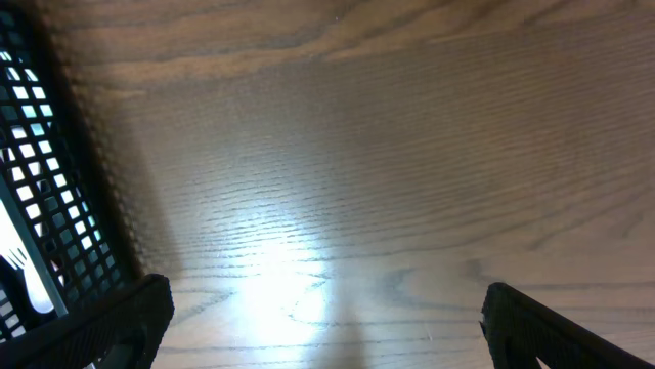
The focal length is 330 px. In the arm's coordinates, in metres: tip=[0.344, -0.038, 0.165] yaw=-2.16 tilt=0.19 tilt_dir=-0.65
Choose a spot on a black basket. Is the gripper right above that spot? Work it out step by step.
Black basket: at (59, 206)
Going straight down, the gripper lands at: (323, 174)
Gap right in the image ≈ -0.184 m
Gap up in the image ≈ -0.013 m
Image right, in the arm's axes = (cos(yaw), sin(yaw)) = (cos(-2.16), sin(-2.16)) = (-0.556, -0.831)
Image up, in the arm's axes = (-sin(yaw), cos(yaw)) = (0.831, -0.556)
Move = gap right × image right + gap up × image up = -0.184 × (-0.556, -0.831) + (-0.013) × (0.831, -0.556) = (0.092, 0.160) m
Goal = tip + move = (0.344, -0.038) + (0.092, 0.160) = (0.436, 0.122) m
Distance to move = √(0.092² + 0.160²) = 0.185 m
Lined up (within 0.02 m)? 0.185 ≥ 0.02, so no
